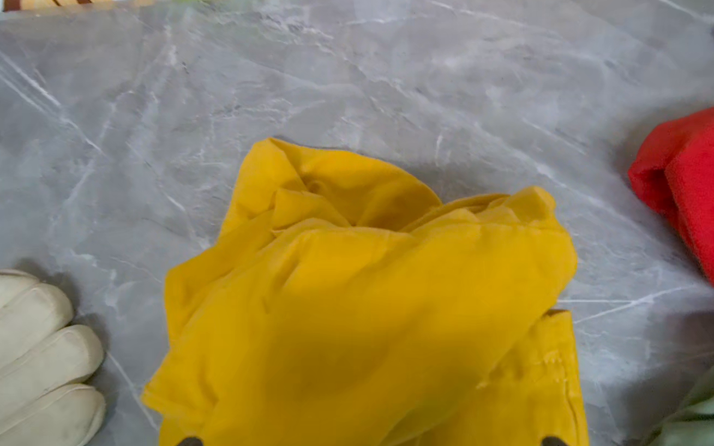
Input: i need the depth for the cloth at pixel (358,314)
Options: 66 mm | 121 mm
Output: 121 mm
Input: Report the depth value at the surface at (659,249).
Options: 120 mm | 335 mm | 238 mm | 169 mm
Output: 238 mm
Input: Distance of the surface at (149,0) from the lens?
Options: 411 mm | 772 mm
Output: 411 mm
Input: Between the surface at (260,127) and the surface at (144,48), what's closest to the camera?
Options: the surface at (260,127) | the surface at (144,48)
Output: the surface at (260,127)
